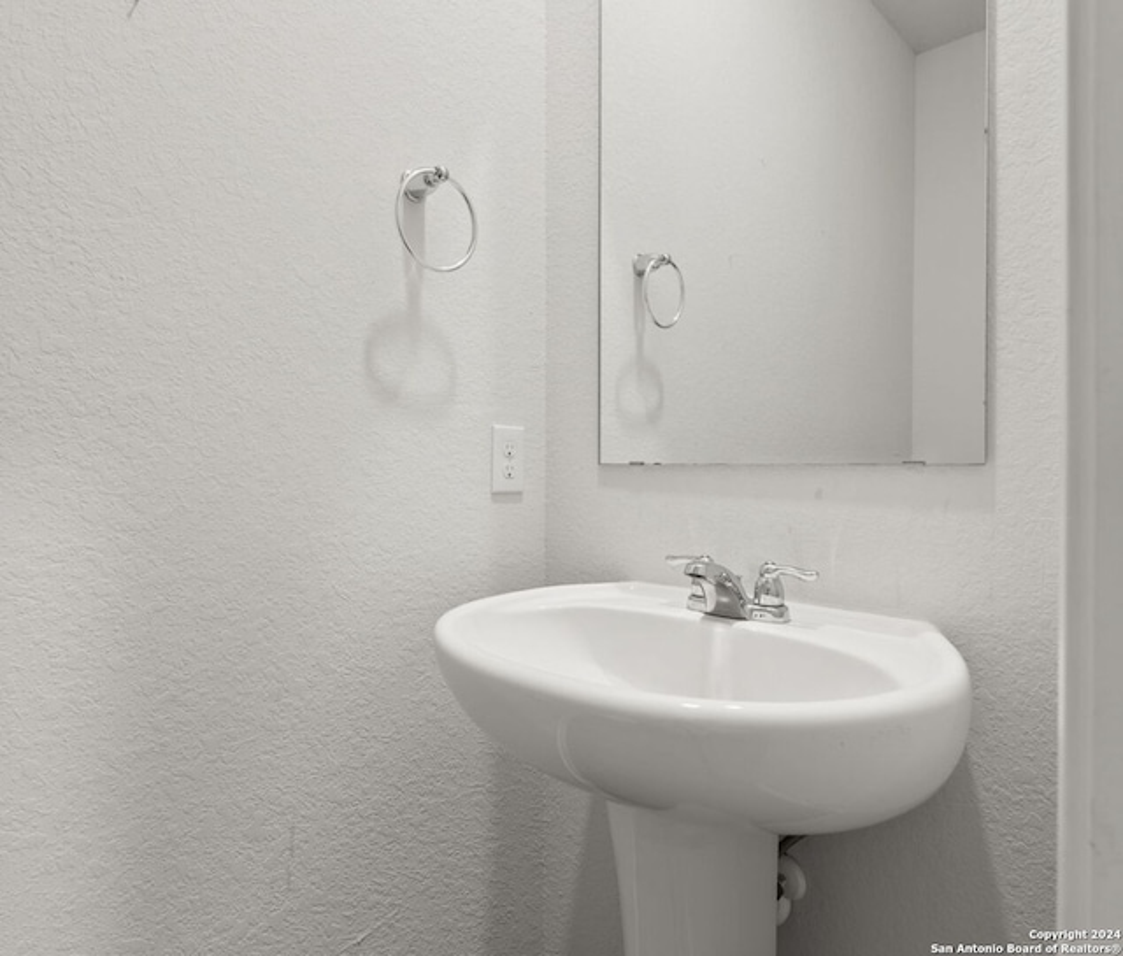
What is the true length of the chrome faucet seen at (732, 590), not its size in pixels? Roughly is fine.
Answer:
approximately 19 cm
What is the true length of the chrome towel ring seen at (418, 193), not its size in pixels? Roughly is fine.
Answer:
approximately 16 cm
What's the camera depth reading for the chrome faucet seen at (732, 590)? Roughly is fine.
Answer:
approximately 111 cm
